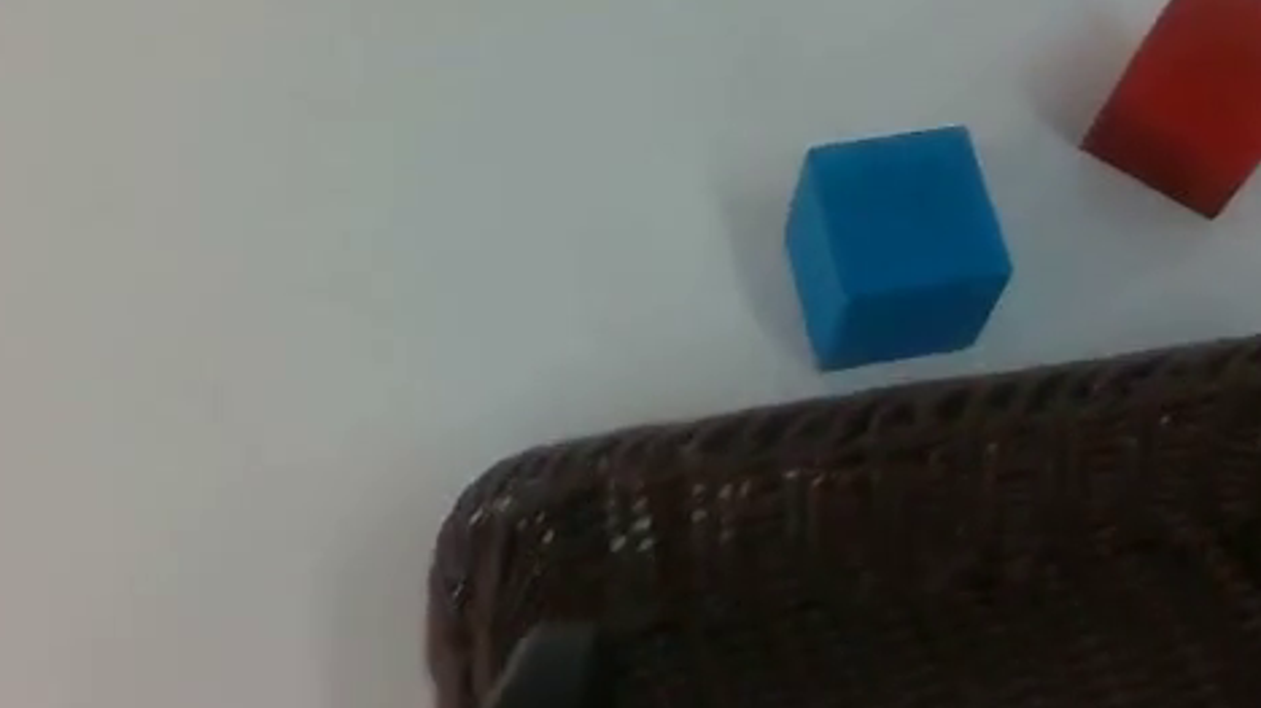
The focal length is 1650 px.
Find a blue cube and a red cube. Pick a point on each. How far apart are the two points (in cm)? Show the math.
Blue cube: at (895, 243), depth ≈ 45.7 cm
Red cube: at (1219, 76), depth ≈ 49.4 cm
Difference in the image plane ≈ 11.3 cm
Depth difference = 49.4 - 45.7 = 3.7 cm
Total distance = √(difference in the image plane² + depth difference²) = √(11.3² + 3.7²) = 11.9 cm
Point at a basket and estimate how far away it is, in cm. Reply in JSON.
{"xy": [1151, 620], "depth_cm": 44.7}
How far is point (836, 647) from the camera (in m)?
0.435
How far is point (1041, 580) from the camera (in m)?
0.450
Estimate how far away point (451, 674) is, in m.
0.366
